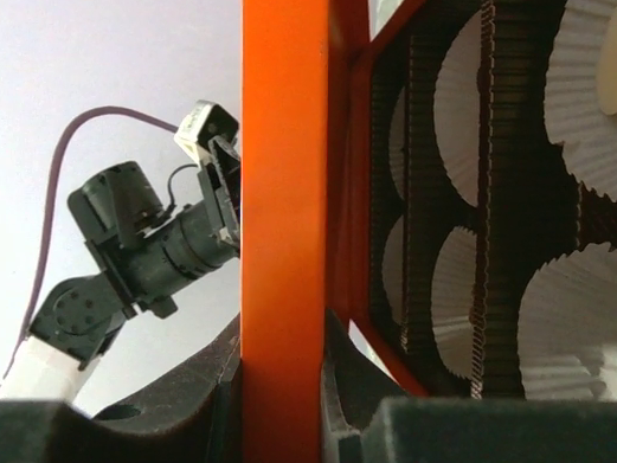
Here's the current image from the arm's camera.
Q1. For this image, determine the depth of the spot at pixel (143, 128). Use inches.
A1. About 25.0 inches

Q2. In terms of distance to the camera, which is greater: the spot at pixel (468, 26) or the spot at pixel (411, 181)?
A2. The spot at pixel (411, 181)

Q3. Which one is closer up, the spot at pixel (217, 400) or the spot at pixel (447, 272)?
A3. The spot at pixel (217, 400)

